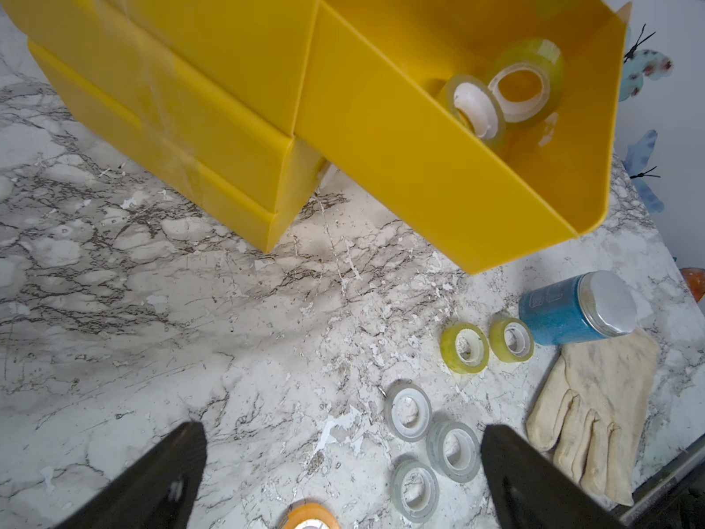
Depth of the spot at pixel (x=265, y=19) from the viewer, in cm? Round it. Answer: Close to 11 centimeters.
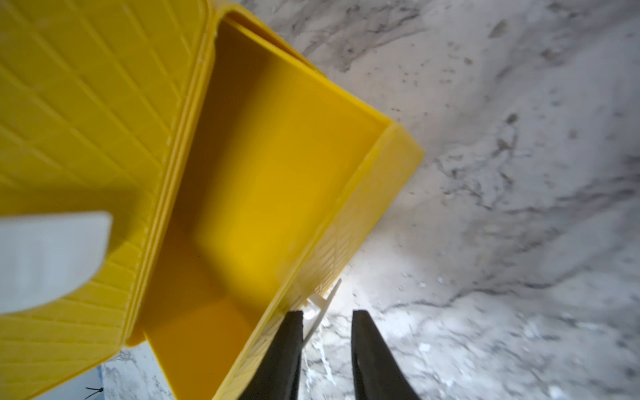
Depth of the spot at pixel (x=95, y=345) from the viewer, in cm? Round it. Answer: Close to 12 centimeters.
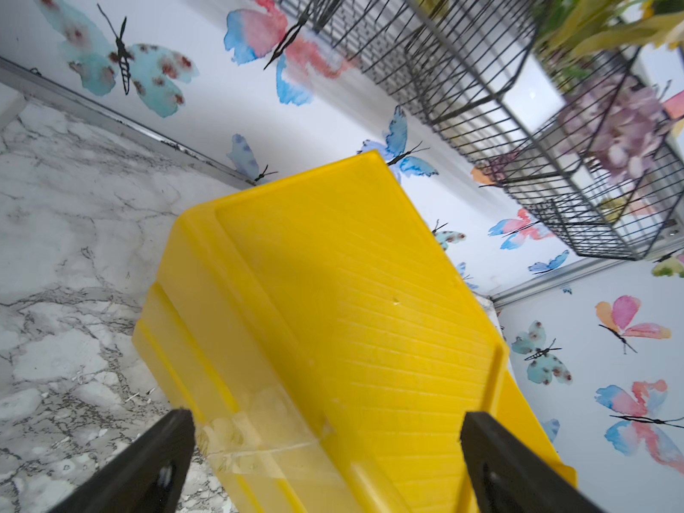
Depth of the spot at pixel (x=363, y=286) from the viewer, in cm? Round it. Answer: Close to 17 centimeters.
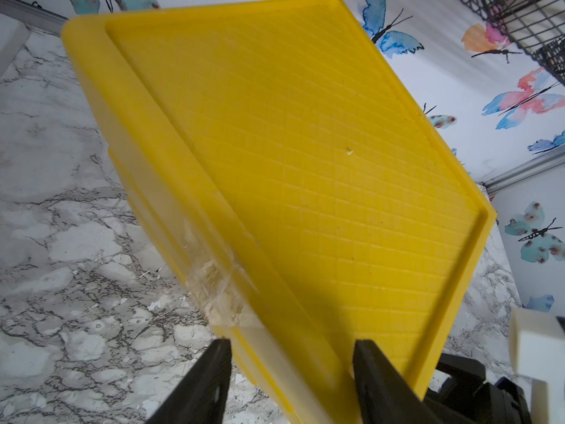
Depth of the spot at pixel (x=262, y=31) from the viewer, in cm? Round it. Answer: Close to 14 centimeters.
